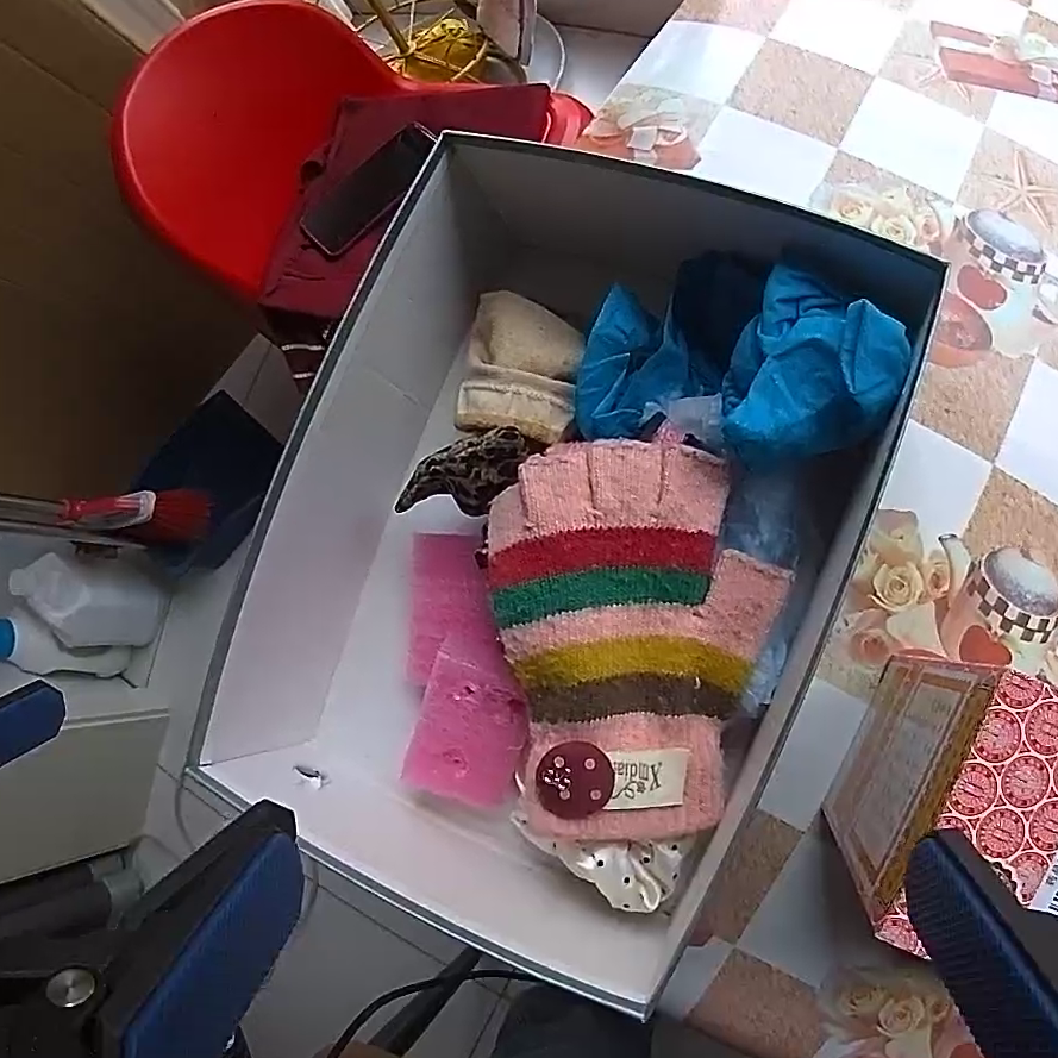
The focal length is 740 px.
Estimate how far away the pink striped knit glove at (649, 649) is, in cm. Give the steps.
Physical size ≈ 15.1 cm
Endpoints: (618, 440), (677, 836)
Size in pixels = √((677 − 618)² + (836 − 440)²) = 400 px
Distance from the camera = focal length × physical size / size in pixels = 740 × 15.1 / 400 = 27.9 cm
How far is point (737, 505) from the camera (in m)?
0.276
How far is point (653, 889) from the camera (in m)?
0.283
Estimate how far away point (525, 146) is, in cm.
24.1
